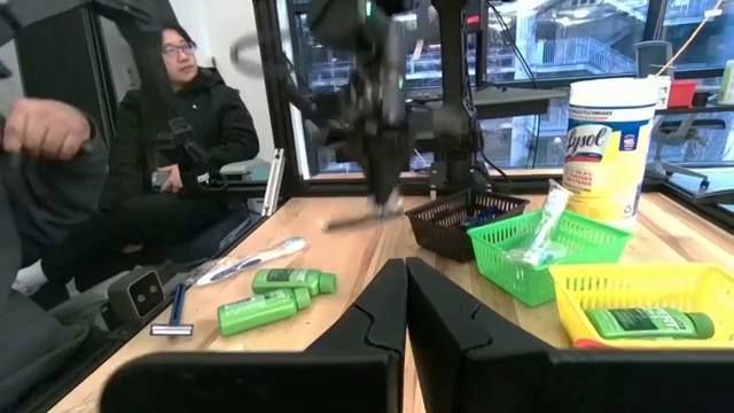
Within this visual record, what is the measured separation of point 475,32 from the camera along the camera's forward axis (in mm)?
1178

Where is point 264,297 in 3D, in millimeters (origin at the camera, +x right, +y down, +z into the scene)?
(-122, 100, 411)

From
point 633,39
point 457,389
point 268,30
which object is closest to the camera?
point 457,389

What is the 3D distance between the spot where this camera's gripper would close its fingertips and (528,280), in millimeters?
319

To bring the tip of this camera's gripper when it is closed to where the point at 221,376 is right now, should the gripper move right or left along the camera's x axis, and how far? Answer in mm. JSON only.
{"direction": "left", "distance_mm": 25}

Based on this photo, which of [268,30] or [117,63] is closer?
[268,30]

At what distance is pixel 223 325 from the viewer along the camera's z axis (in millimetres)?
382

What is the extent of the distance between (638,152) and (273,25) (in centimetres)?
66.1

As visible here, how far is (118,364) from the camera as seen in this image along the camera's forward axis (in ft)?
1.195

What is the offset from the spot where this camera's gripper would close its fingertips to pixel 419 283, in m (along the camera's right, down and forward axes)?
(0.000, -0.001, -0.024)

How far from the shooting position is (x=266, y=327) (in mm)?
399

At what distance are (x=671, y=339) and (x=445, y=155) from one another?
521mm

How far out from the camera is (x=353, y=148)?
0.386 meters

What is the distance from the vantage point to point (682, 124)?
316.7 cm

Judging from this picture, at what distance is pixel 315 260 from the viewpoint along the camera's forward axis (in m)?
0.538

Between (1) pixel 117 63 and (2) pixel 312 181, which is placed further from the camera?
(1) pixel 117 63

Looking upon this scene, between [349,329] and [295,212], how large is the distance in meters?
0.690

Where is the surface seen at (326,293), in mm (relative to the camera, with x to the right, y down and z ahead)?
(-59, 105, 455)

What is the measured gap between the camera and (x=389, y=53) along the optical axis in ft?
1.199

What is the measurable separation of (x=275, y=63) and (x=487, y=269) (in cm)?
57.3

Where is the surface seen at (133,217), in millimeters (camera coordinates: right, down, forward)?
(-725, 30, 1109)

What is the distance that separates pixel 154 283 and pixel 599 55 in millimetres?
3767

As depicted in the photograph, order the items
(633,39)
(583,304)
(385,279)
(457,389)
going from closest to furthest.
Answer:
1. (457,389)
2. (385,279)
3. (583,304)
4. (633,39)

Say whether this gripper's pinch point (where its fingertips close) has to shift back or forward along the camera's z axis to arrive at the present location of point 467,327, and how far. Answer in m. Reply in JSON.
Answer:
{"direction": "back", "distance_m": 0.045}

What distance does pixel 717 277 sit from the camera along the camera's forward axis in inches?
13.53

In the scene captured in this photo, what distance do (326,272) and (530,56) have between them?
3.437 m

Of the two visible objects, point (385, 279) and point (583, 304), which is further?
point (583, 304)
